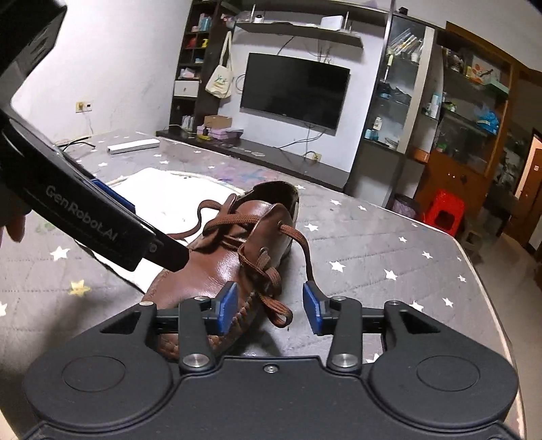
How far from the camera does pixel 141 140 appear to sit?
2.109ft

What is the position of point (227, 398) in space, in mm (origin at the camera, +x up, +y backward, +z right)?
(-34, -40, -8)

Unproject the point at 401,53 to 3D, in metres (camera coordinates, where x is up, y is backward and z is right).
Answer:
(1.334, -1.433, 1.016)

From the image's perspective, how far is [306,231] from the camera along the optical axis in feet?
1.326

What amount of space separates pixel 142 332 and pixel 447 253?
0.568 metres

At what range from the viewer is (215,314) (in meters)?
0.096

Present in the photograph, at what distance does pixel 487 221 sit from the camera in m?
2.872

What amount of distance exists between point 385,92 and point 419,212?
105.8 cm

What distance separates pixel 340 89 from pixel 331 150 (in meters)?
0.603

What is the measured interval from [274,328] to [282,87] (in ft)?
8.028

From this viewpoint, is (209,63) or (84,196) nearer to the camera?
(84,196)

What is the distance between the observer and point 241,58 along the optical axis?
87.84 inches

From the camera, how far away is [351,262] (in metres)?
0.348

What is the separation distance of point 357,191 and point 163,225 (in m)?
2.186

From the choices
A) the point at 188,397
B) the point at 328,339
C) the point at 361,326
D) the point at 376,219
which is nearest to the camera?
the point at 188,397

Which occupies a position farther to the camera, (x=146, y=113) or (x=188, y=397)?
(x=146, y=113)

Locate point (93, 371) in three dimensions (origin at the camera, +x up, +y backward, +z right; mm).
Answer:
(-33, -39, -40)

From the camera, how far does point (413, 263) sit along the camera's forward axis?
0.381 metres

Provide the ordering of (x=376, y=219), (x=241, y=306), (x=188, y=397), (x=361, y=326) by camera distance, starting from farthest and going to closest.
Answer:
(x=376, y=219) → (x=241, y=306) → (x=361, y=326) → (x=188, y=397)

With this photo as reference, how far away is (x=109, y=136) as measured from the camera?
0.698m

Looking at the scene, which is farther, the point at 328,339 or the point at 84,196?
the point at 328,339

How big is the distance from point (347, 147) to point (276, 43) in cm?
127.8

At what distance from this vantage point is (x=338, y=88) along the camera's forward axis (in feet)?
6.599
